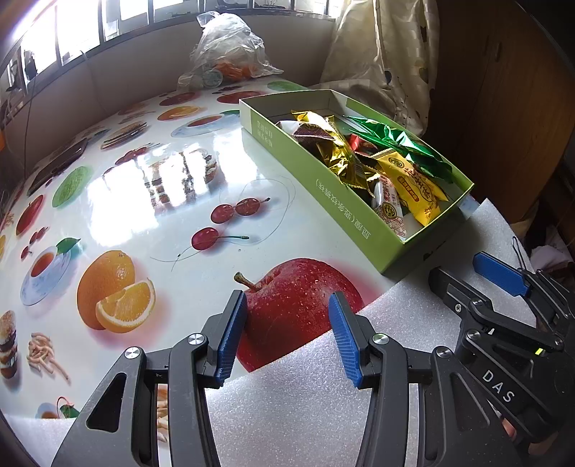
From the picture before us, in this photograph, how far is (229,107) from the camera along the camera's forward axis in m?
0.30

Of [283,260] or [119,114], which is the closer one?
[283,260]

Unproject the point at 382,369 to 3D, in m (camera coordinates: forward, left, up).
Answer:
(0.062, -0.033, -0.044)

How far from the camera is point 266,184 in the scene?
186 mm

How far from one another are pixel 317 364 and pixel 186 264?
103 mm

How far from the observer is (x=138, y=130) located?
0.27m

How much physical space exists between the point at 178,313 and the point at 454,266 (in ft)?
0.67

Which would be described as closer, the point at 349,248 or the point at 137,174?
the point at 349,248

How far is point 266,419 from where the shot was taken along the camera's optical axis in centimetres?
8.3

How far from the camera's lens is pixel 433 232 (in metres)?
0.16

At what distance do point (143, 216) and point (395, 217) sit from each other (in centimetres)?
20.3

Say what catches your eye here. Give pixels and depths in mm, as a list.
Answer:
- fruit-print tablecloth (151, 201): 172 mm
- green box (345, 215): 150 mm
- white foam sheet (305, 405): 88 mm

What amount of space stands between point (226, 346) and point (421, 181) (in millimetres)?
181

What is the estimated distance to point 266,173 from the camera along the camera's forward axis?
0.20 meters

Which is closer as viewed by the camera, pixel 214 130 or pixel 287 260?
pixel 287 260

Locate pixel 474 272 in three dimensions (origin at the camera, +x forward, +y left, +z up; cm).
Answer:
(13.6, -16.1, -2.7)

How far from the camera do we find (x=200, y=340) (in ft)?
0.25

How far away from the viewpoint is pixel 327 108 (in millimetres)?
294
